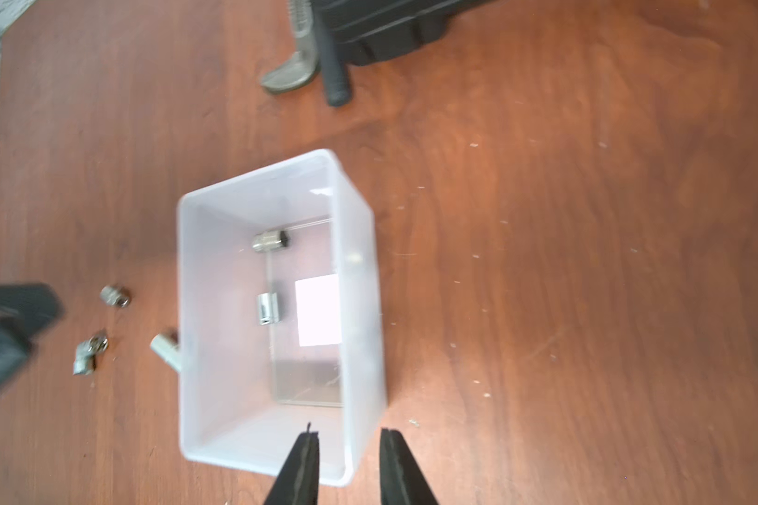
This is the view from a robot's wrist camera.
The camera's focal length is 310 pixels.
forward gap from the gripper tips along the approach axis to the white square (inches): 5.3
range to the storage box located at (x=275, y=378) (inches): 9.3
the white square lateral position vs fingertips (inches): left 1.1
the small socket located at (x=114, y=294) z distance from camera (inches): 12.8
